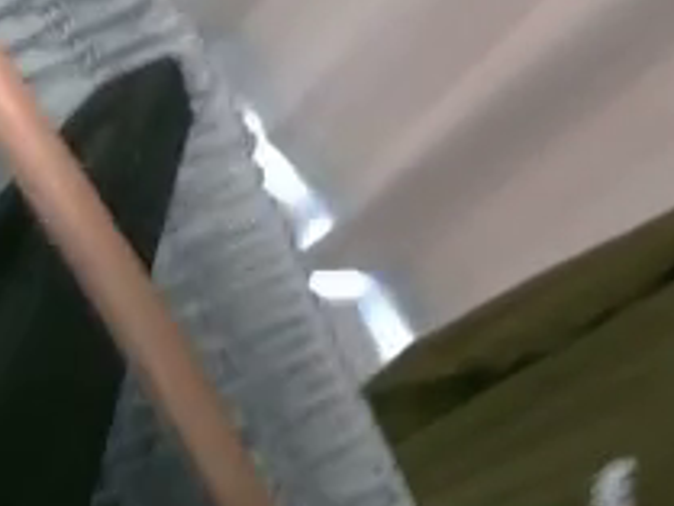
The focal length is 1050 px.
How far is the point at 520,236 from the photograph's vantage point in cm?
130.5

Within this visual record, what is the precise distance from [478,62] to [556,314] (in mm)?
809

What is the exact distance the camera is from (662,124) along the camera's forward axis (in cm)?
110.9

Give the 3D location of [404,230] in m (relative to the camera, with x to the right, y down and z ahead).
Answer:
(0.095, -0.032, 1.421)

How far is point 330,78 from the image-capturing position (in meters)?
1.430

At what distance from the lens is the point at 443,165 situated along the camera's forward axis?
1337 millimetres

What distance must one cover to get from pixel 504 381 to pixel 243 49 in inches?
43.03

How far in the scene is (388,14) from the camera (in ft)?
4.345

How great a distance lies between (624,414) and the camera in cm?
44.7

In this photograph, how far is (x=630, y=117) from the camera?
3.731 feet

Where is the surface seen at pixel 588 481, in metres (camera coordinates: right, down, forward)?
(0.108, 0.097, 0.447)

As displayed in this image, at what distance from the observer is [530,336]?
1.646 ft

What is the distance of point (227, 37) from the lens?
5.022 feet

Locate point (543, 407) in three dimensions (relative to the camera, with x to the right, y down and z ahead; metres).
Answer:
(0.097, 0.071, 0.486)
